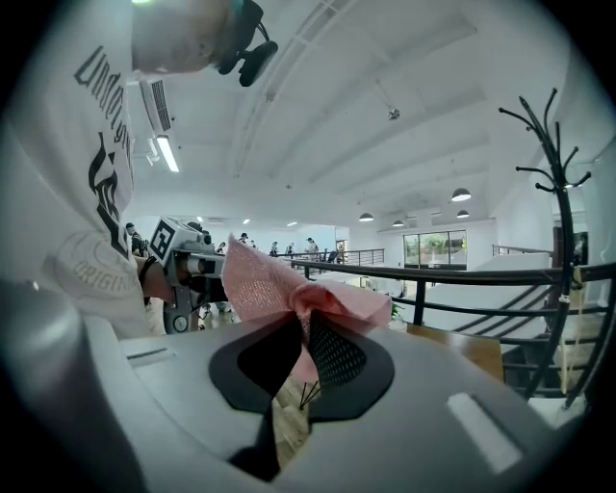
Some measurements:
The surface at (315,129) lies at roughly 262.9 cm from the camera.
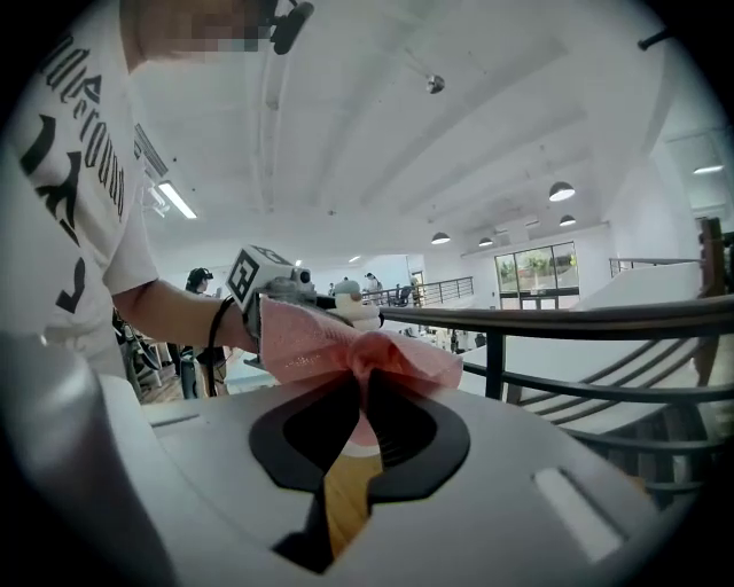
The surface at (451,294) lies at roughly 632.2 cm from the camera.
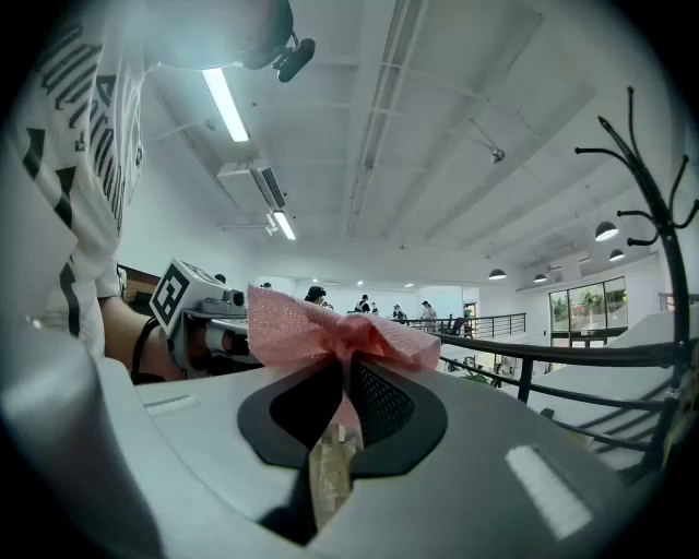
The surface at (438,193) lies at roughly 308.5 cm from the camera.
